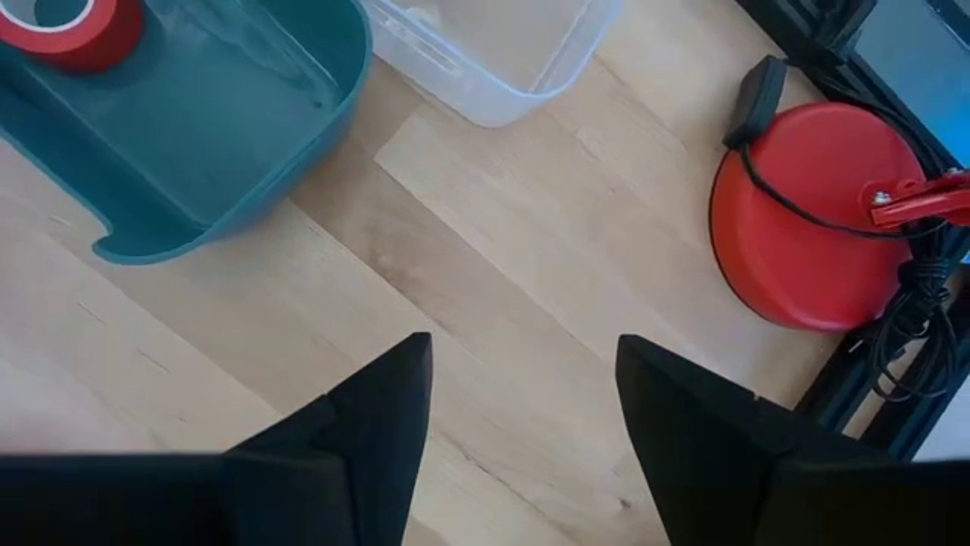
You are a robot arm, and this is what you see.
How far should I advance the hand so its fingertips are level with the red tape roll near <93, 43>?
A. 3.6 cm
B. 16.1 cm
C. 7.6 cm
B

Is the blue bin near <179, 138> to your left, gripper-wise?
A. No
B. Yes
B

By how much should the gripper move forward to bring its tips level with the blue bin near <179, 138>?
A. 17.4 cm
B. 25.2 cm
A

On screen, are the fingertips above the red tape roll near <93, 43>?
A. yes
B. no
B

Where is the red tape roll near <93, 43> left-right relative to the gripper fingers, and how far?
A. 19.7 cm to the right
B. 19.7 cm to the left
B

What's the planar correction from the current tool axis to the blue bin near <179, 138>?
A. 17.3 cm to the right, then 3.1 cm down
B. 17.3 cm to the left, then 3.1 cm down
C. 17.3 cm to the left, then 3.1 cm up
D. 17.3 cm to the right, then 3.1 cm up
C

